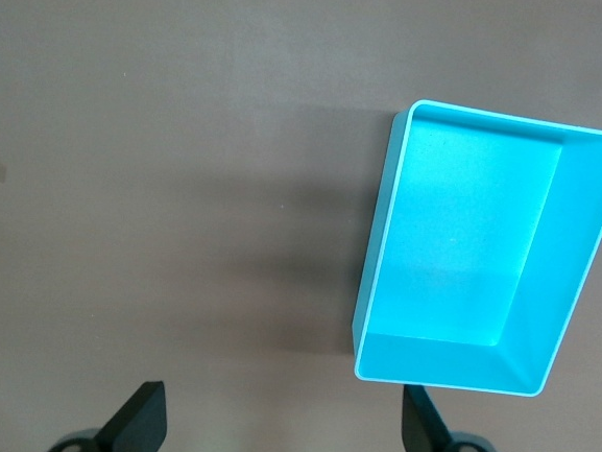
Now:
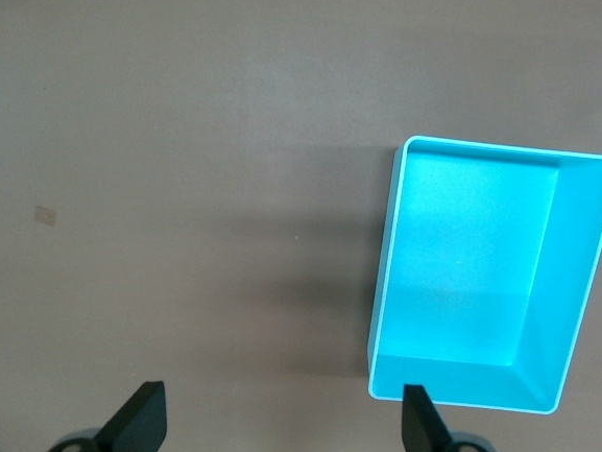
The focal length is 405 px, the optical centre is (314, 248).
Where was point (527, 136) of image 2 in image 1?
[534, 107]
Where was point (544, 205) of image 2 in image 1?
[544, 182]
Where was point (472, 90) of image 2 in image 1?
[481, 53]
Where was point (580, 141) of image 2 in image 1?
[588, 116]
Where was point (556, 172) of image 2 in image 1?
[560, 149]
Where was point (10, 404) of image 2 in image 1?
out of view
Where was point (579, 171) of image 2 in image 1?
[586, 149]
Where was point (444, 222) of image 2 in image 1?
[441, 197]
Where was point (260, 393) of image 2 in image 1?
[237, 369]
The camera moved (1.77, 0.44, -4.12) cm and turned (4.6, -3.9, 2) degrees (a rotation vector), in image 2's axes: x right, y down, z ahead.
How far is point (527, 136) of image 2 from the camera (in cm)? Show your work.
In image 1: (534, 107)
Lens distortion: small
With the camera's turn undone = (534, 107) rotated by (-4.6, 3.9, -2) degrees = (560, 130)
Parallax in x = 560 − 527 = 33 px
Pixels from centre = 560 − 314 = 246 px
Depth = (focal length × move right − pixels from centre × move ahead) / parallax = (405 × 1.77 − 246 × (-4.12)) / 33 = (716.85 − (-1013.52)) / 33 = 1730.37 / 33 = 52.4 cm
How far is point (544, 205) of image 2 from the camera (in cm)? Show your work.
In image 1: (544, 182)
Lens distortion: small
With the camera's turn undone = (544, 182) rotated by (-4.6, 3.9, -2) degrees = (577, 204)
Parallax in x = 577 − 544 = 33 px
Pixels from centre = 577 − 314 = 263 px
Depth = (focal length × move right − pixels from centre × move ahead) / parallax = (405 × 1.77 − 263 × (-4.12)) / 33 = (716.85 − (-1083.56)) / 33 = 1800.41 / 33 = 54.6 cm
